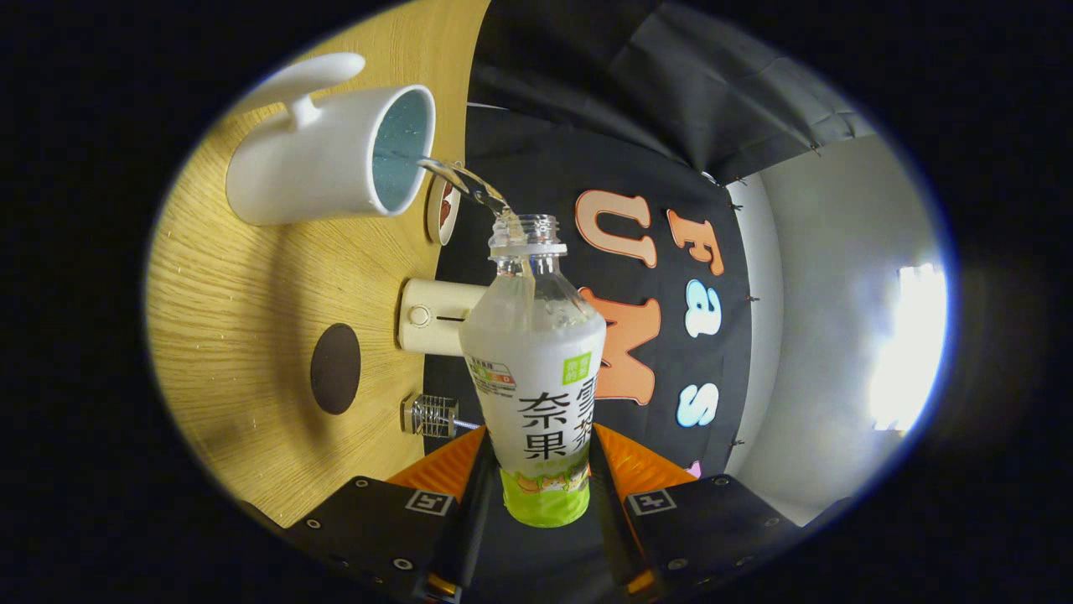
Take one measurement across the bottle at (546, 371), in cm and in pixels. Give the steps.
Real size ≈ 4.6 cm
Opposite edges: (467, 363), (596, 376)
Size in the image = sqrt((596 - 467)^2 + (376 - 363)^2) = 130 px
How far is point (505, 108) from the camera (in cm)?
67.8
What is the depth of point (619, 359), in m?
0.707
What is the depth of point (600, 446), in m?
0.113
